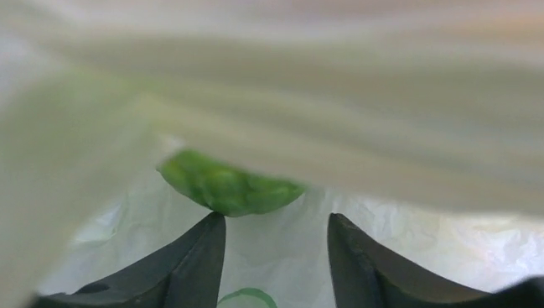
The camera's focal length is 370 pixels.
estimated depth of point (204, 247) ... 4.3 inches
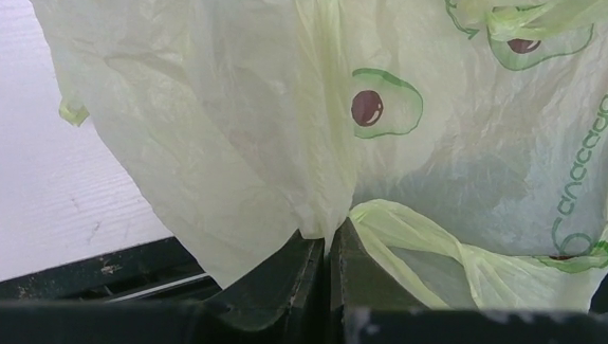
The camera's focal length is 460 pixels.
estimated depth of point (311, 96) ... 5.1 inches
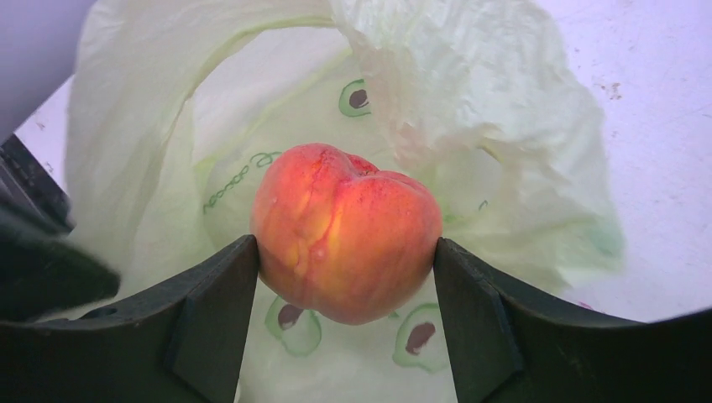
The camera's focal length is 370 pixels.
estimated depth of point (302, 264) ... 4.9 inches
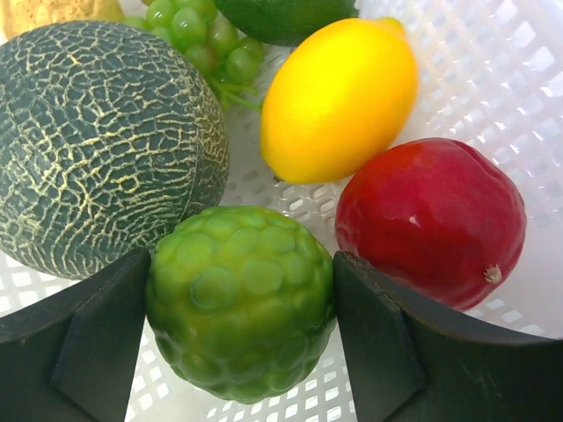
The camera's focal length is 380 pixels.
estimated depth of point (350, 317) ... 4.9 inches
